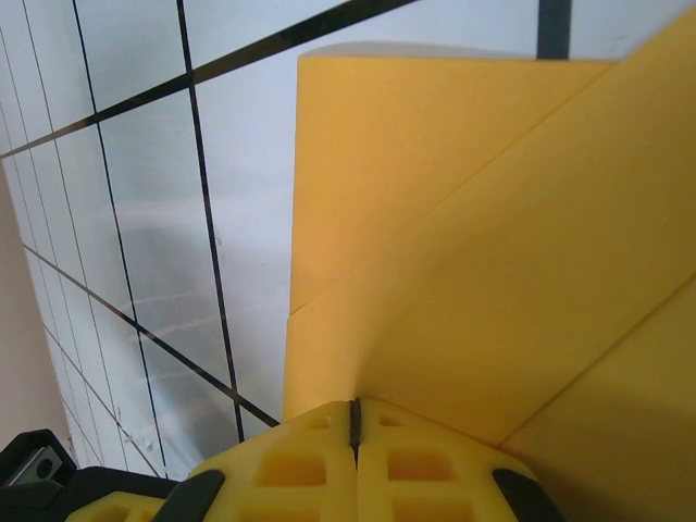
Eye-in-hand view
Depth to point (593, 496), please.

approximately 61 mm

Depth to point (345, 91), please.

approximately 78 mm

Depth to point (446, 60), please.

approximately 62 mm

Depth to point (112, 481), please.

approximately 129 mm

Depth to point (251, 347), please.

approximately 128 mm

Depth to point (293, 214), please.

approximately 98 mm

